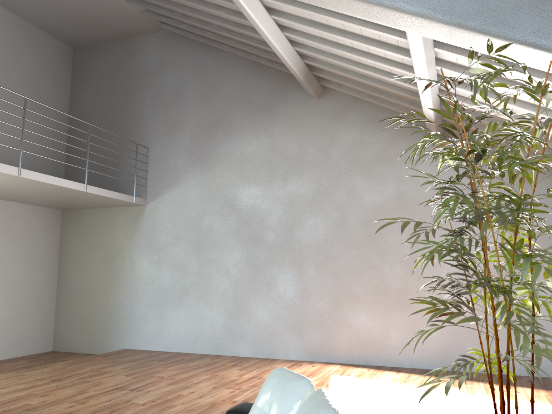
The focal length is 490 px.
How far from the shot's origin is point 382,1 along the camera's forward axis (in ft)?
9.98

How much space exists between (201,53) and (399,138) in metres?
3.91

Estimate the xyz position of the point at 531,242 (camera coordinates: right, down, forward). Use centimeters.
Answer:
(151, 21, 293)

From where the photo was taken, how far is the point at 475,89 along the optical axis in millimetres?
2660

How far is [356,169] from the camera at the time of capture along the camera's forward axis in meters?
7.57

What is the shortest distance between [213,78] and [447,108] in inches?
264

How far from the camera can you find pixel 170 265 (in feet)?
27.8

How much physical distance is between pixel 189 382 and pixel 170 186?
150 inches

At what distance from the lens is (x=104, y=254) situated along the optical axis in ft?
29.5

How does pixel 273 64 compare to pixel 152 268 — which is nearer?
pixel 273 64

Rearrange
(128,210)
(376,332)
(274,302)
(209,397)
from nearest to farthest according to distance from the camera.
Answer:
(209,397) < (376,332) < (274,302) < (128,210)

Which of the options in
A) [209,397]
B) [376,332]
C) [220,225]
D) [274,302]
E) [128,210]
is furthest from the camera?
[128,210]

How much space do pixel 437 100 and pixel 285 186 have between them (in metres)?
2.94

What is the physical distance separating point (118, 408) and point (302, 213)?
4.05 metres

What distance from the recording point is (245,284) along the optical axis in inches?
313

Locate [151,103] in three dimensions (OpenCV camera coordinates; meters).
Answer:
(-2.30, -1.91, 9.07)

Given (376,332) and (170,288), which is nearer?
(376,332)

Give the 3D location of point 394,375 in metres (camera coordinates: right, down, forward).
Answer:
(1.54, 2.18, 6.40)

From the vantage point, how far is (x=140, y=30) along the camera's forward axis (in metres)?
9.16

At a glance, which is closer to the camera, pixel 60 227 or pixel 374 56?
pixel 374 56

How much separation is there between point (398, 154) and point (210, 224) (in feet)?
10.7

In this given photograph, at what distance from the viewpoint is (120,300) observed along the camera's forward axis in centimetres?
873

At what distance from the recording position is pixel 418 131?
2.75m
